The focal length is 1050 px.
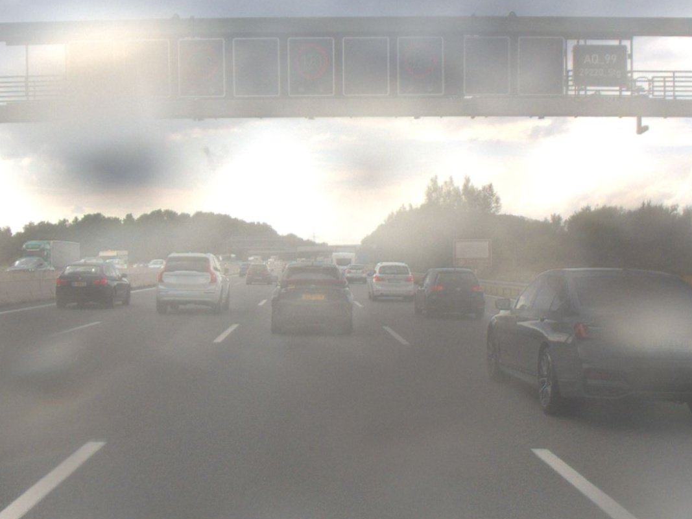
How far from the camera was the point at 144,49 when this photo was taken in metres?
33.3

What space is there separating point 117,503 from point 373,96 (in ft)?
90.5

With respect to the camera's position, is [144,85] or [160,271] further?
[144,85]

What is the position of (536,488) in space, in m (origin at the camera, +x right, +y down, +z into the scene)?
(1.35, 1.55, 7.49)

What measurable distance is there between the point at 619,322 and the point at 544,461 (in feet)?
5.19

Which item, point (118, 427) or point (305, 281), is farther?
point (305, 281)

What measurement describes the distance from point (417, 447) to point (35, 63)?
26.8 meters

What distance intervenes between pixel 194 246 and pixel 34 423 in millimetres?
19448

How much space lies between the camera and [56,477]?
7524mm

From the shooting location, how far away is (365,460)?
27.5ft

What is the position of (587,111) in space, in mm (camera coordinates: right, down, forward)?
(7841, -4557, 34143)

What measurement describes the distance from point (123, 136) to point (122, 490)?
2716 cm

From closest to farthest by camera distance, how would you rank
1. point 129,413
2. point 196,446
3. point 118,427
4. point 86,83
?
point 196,446 < point 118,427 < point 129,413 < point 86,83

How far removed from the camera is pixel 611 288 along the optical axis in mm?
9438

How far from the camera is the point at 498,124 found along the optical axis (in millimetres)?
33854

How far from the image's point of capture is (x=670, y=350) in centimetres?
943

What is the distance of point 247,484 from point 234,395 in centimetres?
505

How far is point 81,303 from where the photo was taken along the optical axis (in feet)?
104

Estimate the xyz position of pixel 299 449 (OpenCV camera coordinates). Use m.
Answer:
(-0.39, 1.52, 8.80)

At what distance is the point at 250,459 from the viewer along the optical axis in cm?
841

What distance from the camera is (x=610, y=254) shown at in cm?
950

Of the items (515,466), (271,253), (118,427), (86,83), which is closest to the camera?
(515,466)

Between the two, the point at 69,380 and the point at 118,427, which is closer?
the point at 118,427
